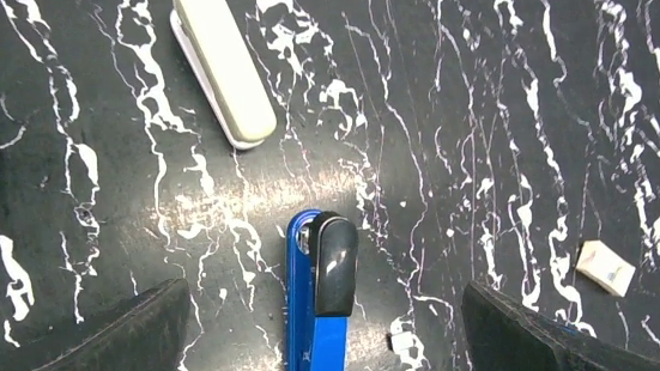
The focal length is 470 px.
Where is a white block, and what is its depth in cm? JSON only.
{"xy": [599, 263], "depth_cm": 42.5}
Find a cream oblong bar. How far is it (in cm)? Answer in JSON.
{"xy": [203, 22], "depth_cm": 28.1}
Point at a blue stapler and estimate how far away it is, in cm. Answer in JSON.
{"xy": [322, 239], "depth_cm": 29.3}
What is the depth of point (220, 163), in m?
0.329
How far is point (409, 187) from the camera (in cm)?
37.8
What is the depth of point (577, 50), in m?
0.446
